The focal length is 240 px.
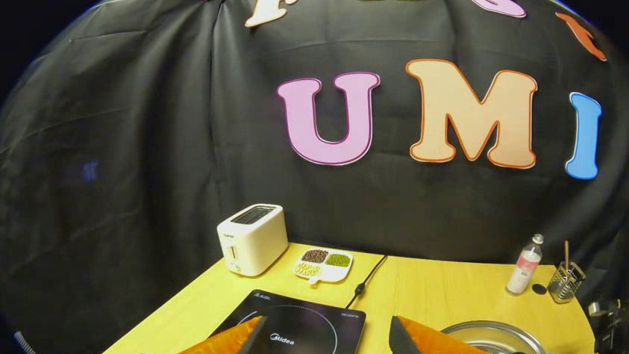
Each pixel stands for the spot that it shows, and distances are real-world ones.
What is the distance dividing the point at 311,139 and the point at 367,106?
0.595 feet

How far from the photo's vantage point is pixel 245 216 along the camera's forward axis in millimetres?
658

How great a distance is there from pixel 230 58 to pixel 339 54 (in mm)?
380

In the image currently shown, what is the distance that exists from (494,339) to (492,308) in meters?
0.162

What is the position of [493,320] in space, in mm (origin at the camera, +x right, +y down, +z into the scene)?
(400, 335, 322)

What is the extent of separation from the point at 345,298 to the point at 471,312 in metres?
0.308

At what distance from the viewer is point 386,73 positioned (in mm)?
533

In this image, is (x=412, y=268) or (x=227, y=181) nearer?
(x=412, y=268)

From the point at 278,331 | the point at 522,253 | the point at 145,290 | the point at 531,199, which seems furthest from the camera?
the point at 145,290

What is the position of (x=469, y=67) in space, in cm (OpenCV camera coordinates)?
(36.9, -33.7, 44.6)

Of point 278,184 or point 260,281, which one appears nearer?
point 260,281

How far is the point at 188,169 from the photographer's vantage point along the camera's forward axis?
0.742m

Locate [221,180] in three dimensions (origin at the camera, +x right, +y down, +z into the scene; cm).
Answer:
(-32.6, 0.3, 79.4)

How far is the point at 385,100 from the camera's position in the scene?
1.815 feet

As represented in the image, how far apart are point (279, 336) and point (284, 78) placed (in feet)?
2.334

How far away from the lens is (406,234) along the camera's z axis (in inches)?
24.23

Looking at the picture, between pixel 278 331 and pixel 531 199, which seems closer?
pixel 278 331

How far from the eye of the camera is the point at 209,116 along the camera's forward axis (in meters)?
0.765

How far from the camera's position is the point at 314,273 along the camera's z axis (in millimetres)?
577

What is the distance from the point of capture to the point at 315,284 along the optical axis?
0.550 m

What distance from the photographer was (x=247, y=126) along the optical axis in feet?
2.366

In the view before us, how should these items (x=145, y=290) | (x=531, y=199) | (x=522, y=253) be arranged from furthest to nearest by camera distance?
(x=145, y=290) > (x=531, y=199) > (x=522, y=253)

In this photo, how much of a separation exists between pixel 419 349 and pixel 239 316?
1.404 feet
